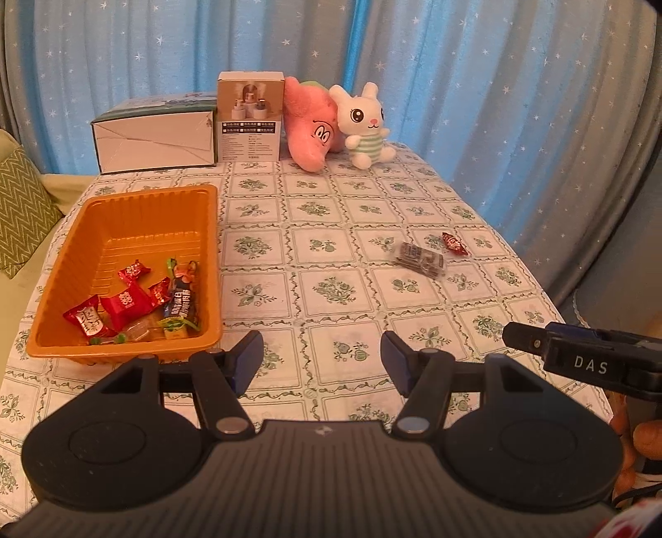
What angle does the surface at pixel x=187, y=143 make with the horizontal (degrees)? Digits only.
88
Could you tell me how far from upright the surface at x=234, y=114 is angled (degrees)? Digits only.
3
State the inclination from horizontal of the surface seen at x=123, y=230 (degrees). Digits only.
73
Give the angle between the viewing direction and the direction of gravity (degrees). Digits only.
46
